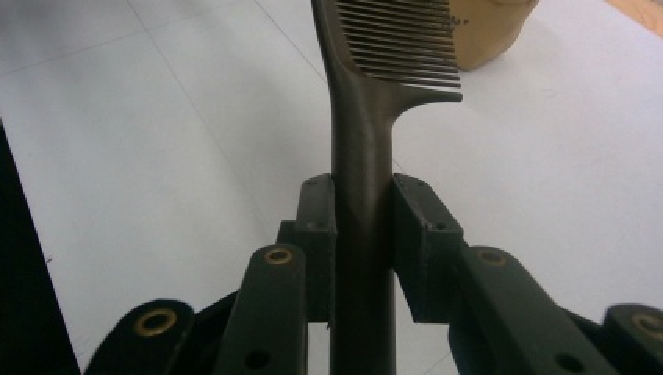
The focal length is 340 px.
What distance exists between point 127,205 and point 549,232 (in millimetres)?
256

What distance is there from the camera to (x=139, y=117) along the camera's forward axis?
226 millimetres

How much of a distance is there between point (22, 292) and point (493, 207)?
0.267 m

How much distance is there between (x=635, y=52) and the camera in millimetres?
300

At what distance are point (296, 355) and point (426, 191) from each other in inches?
2.25

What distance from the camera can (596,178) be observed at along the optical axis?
233 mm

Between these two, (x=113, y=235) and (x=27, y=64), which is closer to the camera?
(x=113, y=235)

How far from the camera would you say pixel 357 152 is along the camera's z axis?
8.8 centimetres

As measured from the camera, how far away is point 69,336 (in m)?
0.164

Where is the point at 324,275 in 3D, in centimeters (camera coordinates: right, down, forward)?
(-0.1, 1.9, 7.1)

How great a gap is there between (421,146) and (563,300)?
12.4cm

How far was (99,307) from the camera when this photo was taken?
0.562ft

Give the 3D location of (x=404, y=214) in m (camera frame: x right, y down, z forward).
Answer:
(0.018, 0.007, 0.083)

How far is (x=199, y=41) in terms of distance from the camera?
26.4 centimetres

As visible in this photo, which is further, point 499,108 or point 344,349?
point 499,108

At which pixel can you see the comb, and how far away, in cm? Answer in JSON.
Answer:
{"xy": [387, 94], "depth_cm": 9.1}

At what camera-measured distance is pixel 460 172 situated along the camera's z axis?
0.227 meters

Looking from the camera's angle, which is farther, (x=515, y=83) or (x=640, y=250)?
(x=515, y=83)
